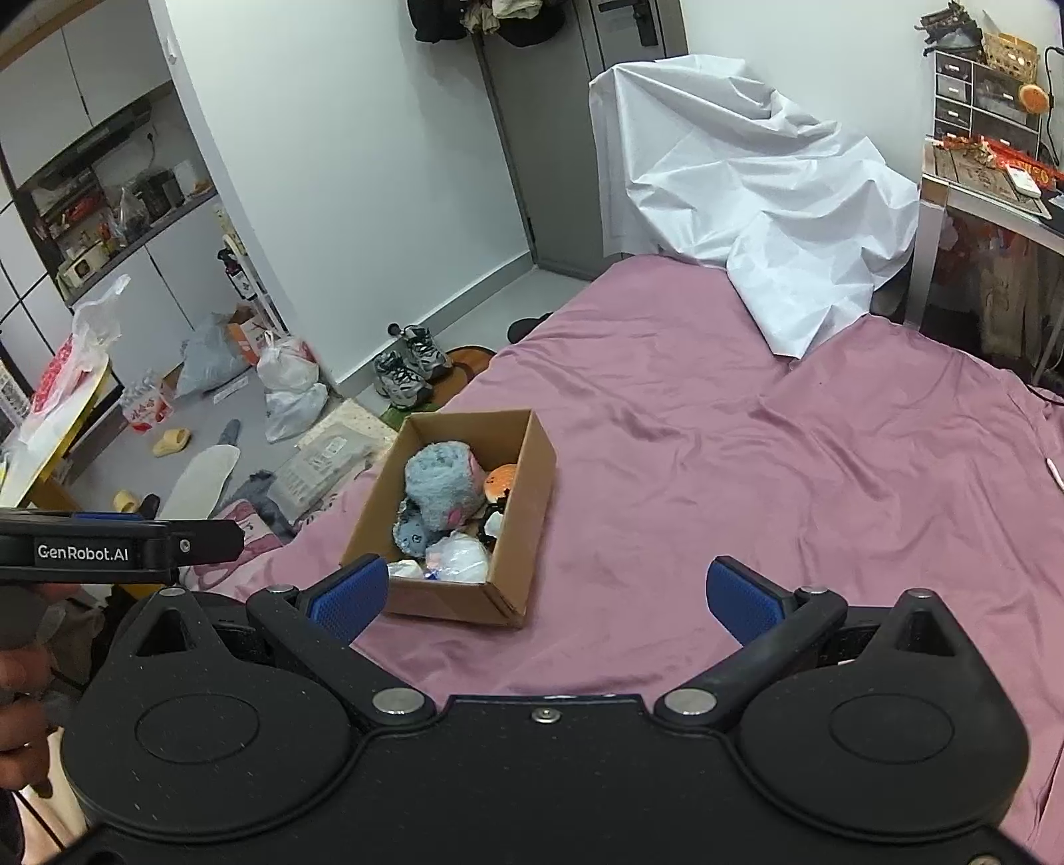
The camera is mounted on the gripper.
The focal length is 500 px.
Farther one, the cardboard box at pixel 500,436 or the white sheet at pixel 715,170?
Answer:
The white sheet is more distant.
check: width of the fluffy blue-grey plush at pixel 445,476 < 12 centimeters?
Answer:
Yes
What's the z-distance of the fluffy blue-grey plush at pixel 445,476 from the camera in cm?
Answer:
Looks like 48.8 centimeters.
